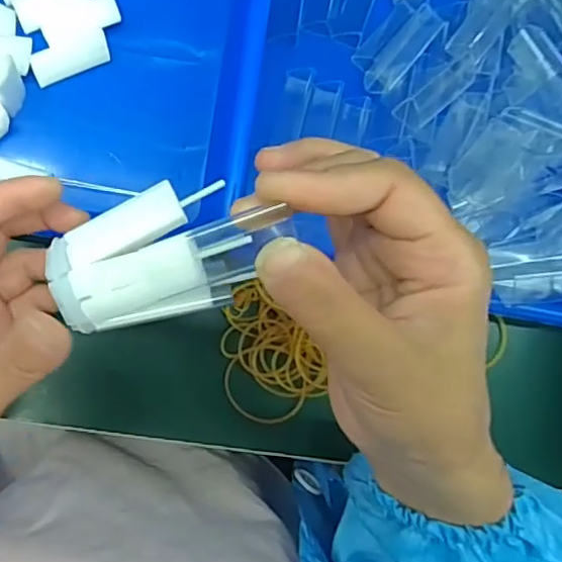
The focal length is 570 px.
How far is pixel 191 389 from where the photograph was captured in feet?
1.14

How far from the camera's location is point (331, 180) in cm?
18.9

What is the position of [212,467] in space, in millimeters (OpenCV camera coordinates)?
(-49, 123, 390)

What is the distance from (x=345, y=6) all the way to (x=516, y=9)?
0.322 ft

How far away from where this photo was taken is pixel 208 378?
0.35m

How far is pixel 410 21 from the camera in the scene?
1.232 ft

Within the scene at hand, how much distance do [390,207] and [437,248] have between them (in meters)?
0.02

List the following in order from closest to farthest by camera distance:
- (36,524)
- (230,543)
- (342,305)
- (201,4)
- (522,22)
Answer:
1. (342,305)
2. (36,524)
3. (230,543)
4. (201,4)
5. (522,22)

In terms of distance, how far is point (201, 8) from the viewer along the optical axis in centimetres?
33.5

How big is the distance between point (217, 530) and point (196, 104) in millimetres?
239

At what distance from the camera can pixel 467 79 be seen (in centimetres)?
37.0

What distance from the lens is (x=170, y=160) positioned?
1.076 ft

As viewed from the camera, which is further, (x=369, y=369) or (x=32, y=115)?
(x=32, y=115)

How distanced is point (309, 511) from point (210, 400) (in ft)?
0.31

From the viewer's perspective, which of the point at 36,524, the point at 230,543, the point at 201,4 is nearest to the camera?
the point at 36,524

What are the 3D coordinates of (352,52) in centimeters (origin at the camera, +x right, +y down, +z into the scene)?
(4.0, -14.4, 36.8)

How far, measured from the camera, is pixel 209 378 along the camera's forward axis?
34.6 cm

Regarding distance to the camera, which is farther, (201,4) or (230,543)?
(201,4)

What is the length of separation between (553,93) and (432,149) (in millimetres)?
93

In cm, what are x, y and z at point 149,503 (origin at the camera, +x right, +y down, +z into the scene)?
(-7.6, 12.4, 32.1)

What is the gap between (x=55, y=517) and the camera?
27.5cm

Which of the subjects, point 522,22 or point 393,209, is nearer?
point 393,209
